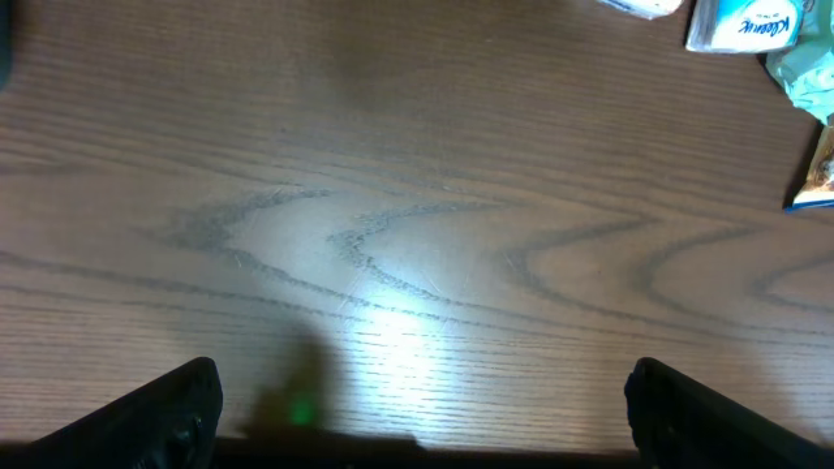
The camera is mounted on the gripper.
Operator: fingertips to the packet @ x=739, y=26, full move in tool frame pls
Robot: To touch the packet @ x=739, y=26, the robot must shift its gripper 0.177 m right, 0.074 m up and 0.188 m forward.
